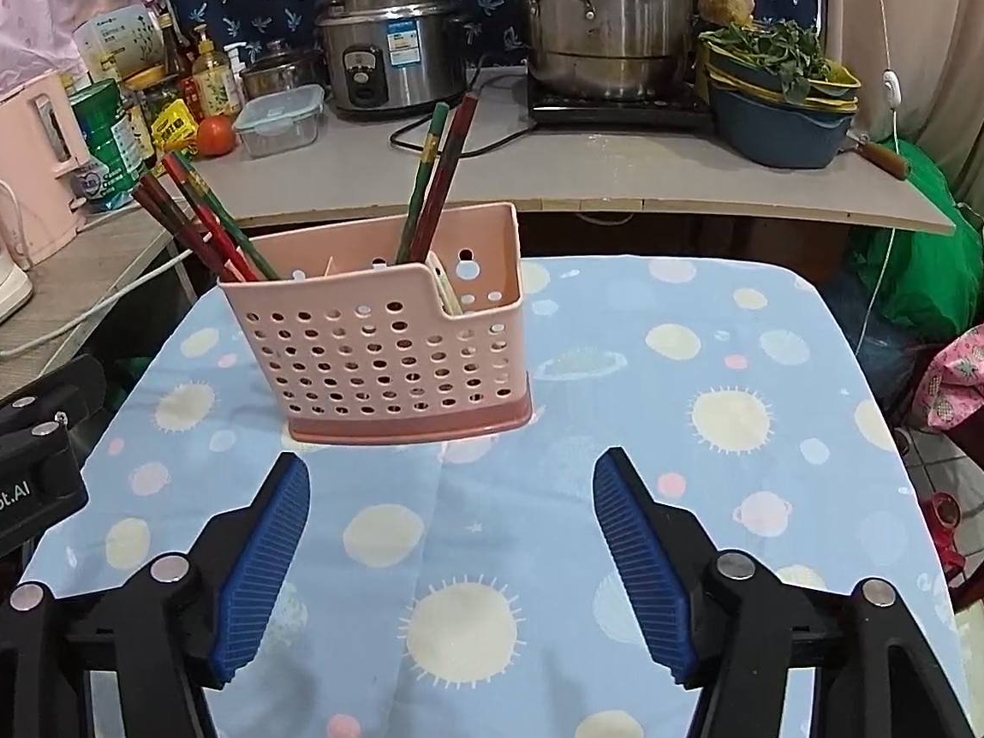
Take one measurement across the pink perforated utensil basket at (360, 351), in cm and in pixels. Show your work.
Real size ≈ 15.6 cm
Edge pixels: (364, 220), (392, 443)
Apparent size = sqrt((392 - 364)^2 + (443 - 220)^2) = 225 px
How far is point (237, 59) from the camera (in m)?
0.952
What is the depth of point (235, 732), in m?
0.215
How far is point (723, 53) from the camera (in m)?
0.550
